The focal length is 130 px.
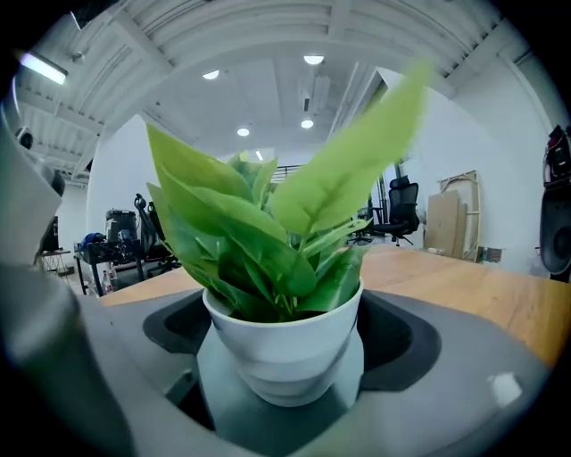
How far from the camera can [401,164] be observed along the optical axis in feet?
8.67

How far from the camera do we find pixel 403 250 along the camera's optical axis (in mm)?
491

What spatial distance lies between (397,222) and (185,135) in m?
8.90

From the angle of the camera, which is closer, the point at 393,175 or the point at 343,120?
the point at 393,175

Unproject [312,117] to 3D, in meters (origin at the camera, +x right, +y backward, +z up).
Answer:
(1.190, -4.822, 4.721)

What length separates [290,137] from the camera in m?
5.97

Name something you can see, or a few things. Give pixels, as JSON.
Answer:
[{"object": "white pot", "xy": [283, 344]}]

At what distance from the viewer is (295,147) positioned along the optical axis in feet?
21.04

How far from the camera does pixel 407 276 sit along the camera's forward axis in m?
0.27

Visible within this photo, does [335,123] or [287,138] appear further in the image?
[287,138]

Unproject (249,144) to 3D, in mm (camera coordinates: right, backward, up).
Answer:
(-1901, -6393, 4391)

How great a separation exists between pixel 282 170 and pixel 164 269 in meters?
6.27

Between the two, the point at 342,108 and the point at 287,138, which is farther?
the point at 287,138

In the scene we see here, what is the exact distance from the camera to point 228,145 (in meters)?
6.37

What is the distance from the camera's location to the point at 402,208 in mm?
1532

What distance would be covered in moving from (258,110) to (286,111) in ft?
3.95

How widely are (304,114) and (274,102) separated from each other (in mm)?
1411

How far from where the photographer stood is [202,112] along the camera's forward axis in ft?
13.62
